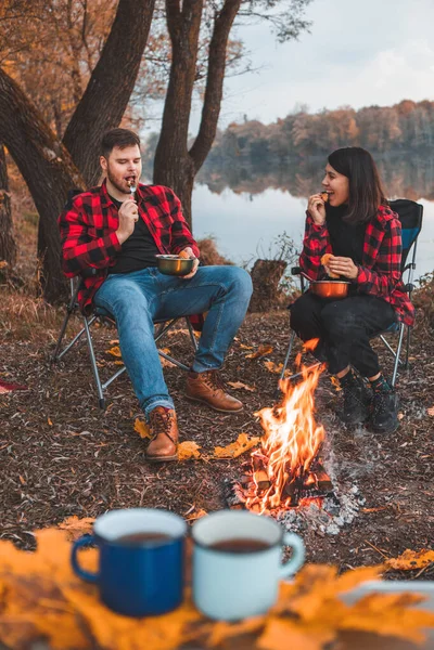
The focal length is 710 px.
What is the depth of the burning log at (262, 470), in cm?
259.9
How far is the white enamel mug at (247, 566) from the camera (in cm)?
89.6
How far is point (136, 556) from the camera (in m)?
0.895
